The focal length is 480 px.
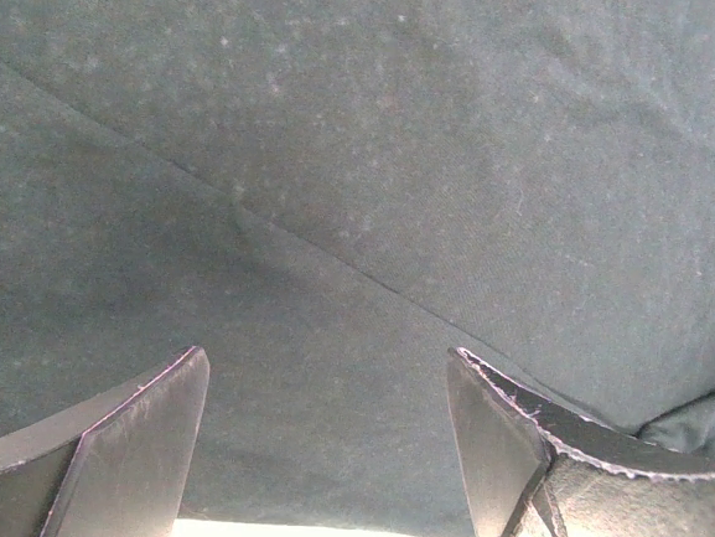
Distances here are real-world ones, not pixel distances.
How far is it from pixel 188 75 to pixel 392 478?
0.687ft

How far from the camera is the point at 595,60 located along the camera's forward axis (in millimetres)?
214

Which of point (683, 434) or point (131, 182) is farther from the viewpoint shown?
point (683, 434)

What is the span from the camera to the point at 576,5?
20.1 centimetres

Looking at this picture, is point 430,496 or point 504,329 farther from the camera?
point 430,496

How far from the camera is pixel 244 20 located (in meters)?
0.152

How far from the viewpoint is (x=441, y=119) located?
192 mm

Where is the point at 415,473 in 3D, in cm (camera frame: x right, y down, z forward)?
(3.1, 10.9, 25.6)

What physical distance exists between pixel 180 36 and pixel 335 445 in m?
0.179

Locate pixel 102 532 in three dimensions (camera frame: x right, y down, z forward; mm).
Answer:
(-45, 46, 82)

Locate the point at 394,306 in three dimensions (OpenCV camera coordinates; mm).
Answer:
(16, 17, 213)

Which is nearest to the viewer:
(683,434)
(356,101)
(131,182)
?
(131,182)

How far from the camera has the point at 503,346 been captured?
25.1 centimetres

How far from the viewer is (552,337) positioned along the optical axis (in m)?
0.264

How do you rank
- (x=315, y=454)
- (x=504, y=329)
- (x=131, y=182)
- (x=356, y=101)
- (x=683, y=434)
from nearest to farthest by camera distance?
(x=131, y=182) < (x=356, y=101) < (x=315, y=454) < (x=504, y=329) < (x=683, y=434)

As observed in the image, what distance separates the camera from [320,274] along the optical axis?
193mm

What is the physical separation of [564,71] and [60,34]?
0.189m

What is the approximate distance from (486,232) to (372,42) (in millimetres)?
96

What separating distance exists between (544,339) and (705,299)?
0.453 ft

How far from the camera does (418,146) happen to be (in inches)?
7.55

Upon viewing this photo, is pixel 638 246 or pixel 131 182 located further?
pixel 638 246

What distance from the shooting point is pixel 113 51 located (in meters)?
0.141
